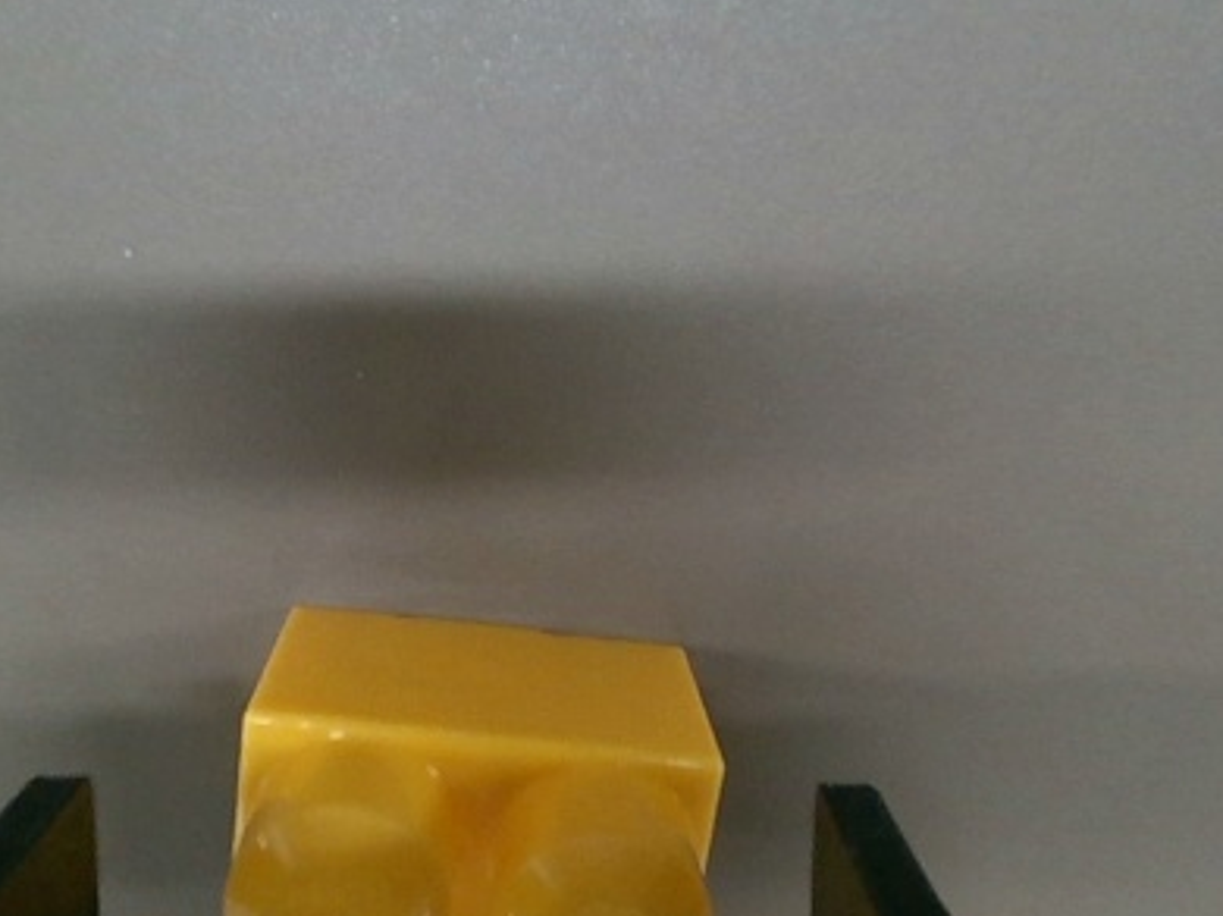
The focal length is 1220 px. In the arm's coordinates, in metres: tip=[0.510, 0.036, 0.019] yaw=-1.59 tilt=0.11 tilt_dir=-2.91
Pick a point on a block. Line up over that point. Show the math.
Block: pixel (497, 788)
Going straight down, the gripper lands at: (460, 809)
Offset right in the image ~ 0.005 m
Offset up in the image ~ 0.008 m
Image right, in the arm's axes = (cos(yaw), sin(yaw)) = (cos(-1.59), sin(-1.59)) = (-0.019, -1.000)
Image up, in the arm's axes = (-sin(yaw), cos(yaw)) = (1.000, -0.019)
Move = offset right * image right + offset up * image up = 0.005 * (-0.019, -1.000) + 0.008 * (1.000, -0.019) = (0.008, -0.005) m
Target = tip + move = (0.510, 0.036) + (0.008, -0.005) = (0.518, 0.031) m
Length of the move = sqrt(0.008**2 + (-0.005)**2) = 0.009 m
Lined up before moving (within 0.02 m)? 0.009 < 0.02, so yes
